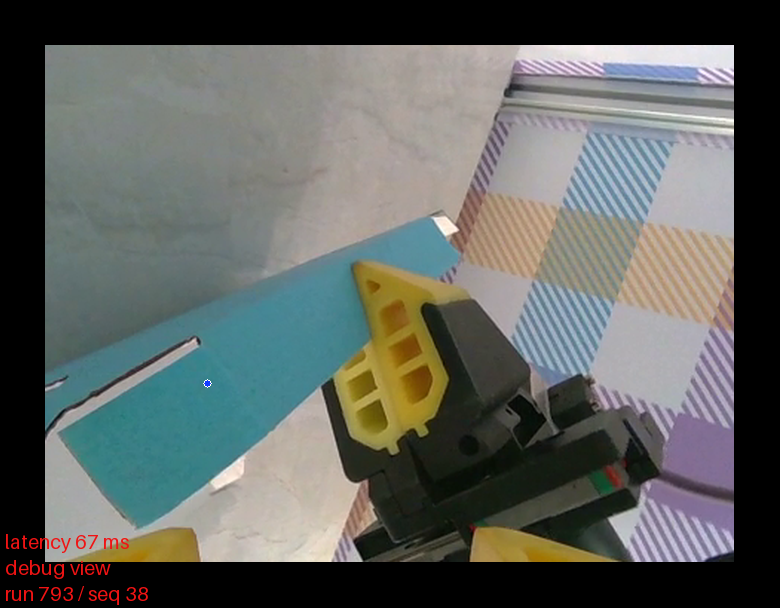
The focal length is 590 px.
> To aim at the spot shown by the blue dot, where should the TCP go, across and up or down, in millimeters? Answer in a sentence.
The lateral and vertical move bringing the gripper in line with the spot shown by the blue dot is 27mm to the left and 9mm up.
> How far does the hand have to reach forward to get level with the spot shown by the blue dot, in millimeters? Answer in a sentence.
Ignoring sideways offset, the spot shown by the blue dot is ahead of the fingertips along the tool axis by 40mm.
